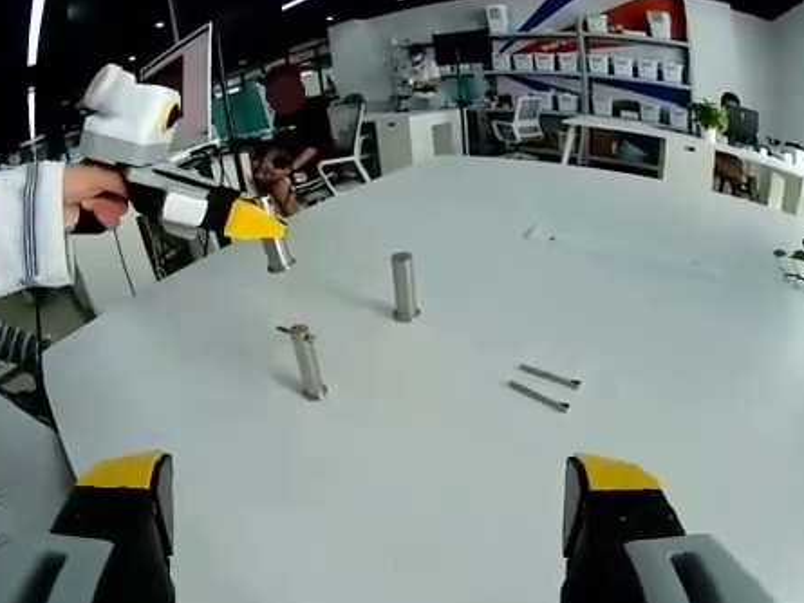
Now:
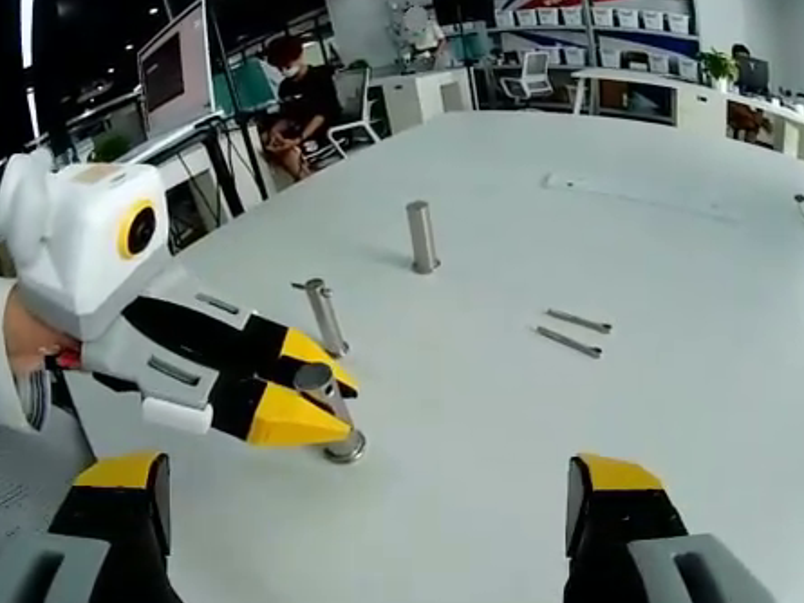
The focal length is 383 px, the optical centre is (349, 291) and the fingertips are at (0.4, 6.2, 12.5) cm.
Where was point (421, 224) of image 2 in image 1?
[404, 275]
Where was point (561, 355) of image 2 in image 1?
[532, 409]
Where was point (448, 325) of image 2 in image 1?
[425, 375]
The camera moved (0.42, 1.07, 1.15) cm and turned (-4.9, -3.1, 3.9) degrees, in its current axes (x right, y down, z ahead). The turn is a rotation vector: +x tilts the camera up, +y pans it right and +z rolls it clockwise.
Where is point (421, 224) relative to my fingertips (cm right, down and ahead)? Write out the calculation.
Same point in image 1: (404, 275)
Lens distortion: too large to triangulate
Estimated depth ~ 32.5 cm
Right of the camera ~ 6.3 cm
Down from the camera ~ -5.8 cm
Offset = (right, down, depth) - fingertips = (6.3, -5.8, 32.5) - (0.4, 6.2, 12.5) = (5.9, -12.0, 20.0) cm
Is that point where the fingertips would close? no
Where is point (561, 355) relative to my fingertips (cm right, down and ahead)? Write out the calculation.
Same point in image 1: (532, 409)
Lens distortion: too large to triangulate
Estimated depth ~ 22.8 cm
Right of the camera ~ 14.3 cm
Down from the camera ~ 4.3 cm
Offset = (right, down, depth) - fingertips = (14.3, 4.3, 22.8) - (0.4, 6.2, 12.5) = (13.9, -1.9, 10.3) cm
Is that point where the fingertips would close? no
